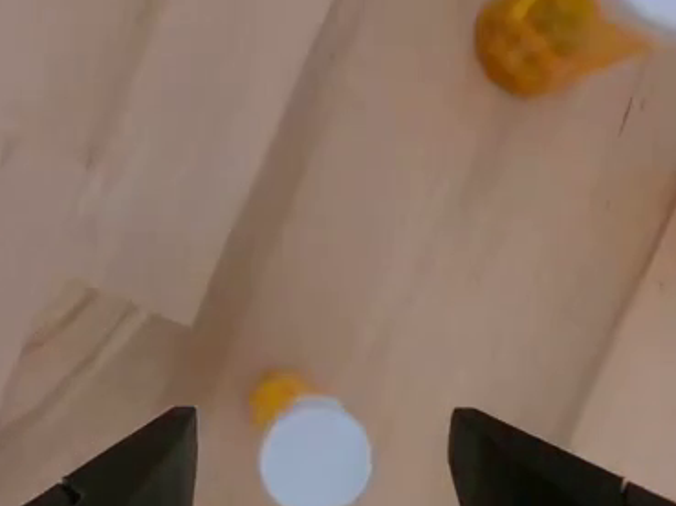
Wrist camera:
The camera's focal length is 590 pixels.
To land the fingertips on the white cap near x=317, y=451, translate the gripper 1 millimeter to the left, 19 millimeters down and 22 millimeters forward.
